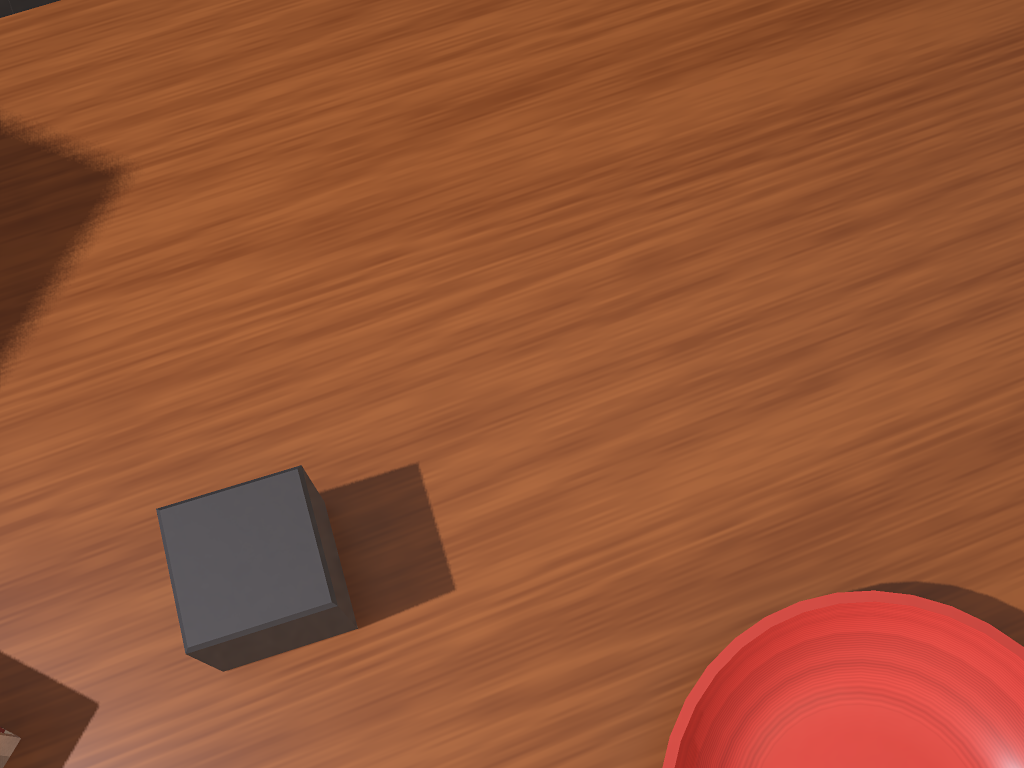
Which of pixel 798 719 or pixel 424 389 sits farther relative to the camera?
pixel 424 389

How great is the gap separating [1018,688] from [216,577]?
0.708 feet

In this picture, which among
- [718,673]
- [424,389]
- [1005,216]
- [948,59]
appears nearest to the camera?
[718,673]

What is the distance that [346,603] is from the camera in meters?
0.301

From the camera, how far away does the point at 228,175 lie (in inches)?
14.59

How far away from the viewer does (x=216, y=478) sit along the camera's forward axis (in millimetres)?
330

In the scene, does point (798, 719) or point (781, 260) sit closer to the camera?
point (798, 719)

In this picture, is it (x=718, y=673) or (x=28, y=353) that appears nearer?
(x=718, y=673)

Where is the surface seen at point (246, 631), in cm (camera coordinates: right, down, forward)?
(-6.8, 6.3, 27.4)

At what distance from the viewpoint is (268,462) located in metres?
0.332

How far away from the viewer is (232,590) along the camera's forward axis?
0.277 meters

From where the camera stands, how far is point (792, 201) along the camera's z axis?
0.366 m

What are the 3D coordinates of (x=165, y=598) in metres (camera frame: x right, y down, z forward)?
(-0.102, 0.063, 0.317)

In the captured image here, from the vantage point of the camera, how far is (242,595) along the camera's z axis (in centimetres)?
27.7

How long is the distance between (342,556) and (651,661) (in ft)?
0.316

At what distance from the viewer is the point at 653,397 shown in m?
0.340

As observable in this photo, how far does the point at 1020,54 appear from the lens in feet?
1.273

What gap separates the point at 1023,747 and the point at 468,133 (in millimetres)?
257

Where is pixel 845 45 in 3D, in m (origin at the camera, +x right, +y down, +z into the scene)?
(0.121, -0.123, 0.390)

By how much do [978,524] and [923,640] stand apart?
0.049 metres

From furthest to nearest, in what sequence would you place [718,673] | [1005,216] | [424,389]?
1. [1005,216]
2. [424,389]
3. [718,673]

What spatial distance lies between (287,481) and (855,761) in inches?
6.84

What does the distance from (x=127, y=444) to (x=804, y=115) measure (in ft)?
0.836
